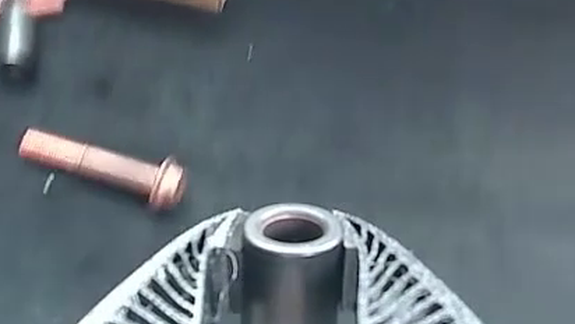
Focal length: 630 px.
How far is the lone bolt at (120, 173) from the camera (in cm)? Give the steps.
Physical size ≈ 8.0 cm
Edge pixels: (18, 151), (185, 188)
Size in pixels = √((185 − 18)² + (188 − 151)²) = 171 px
Depth = focal length × physical size / size in pixels = 630 × 8.0 / 171 = 29.5 cm
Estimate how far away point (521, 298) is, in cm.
29.5
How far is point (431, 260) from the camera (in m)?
0.301
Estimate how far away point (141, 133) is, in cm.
32.4
